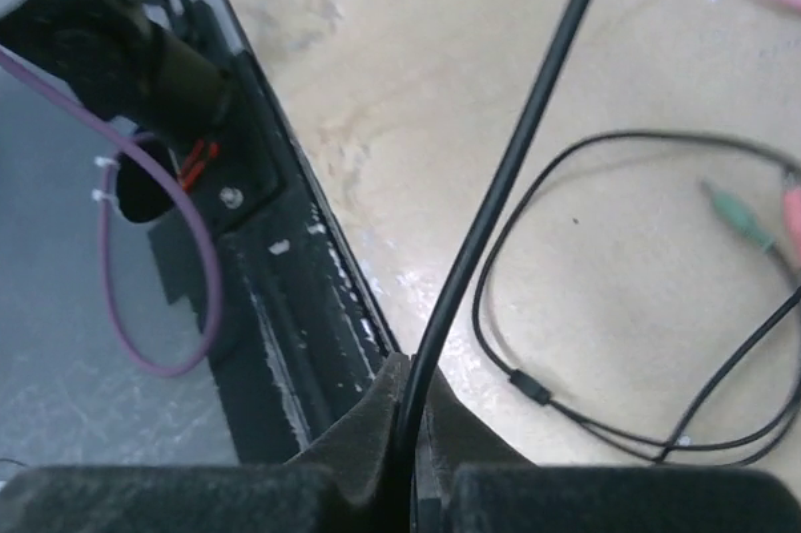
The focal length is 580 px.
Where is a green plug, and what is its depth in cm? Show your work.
Location: (732, 210)
Endpoints: (701, 180), (769, 247)
Apparent size = √((769 − 701)² + (247 − 180)²) = 95 px
Physical size ≈ 4.2 cm
Depth = focal length × physical size ÷ apparent size = 580 × 4.2 ÷ 95 = 25.6 cm
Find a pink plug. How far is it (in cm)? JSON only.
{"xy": [795, 197], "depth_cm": 24.3}
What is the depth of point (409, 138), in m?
0.340
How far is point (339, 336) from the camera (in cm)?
33.0
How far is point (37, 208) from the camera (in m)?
0.491
